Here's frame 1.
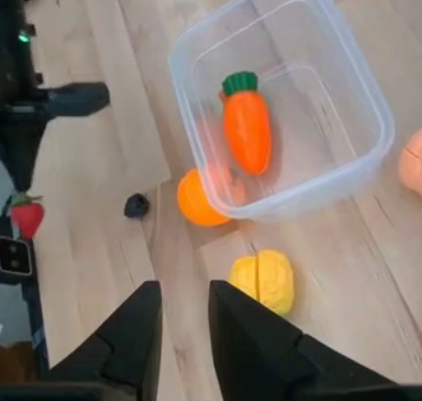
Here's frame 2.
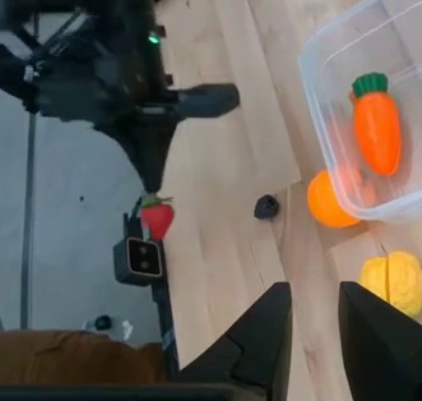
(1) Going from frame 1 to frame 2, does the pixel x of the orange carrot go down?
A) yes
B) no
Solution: B) no
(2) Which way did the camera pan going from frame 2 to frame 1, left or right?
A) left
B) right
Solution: B) right
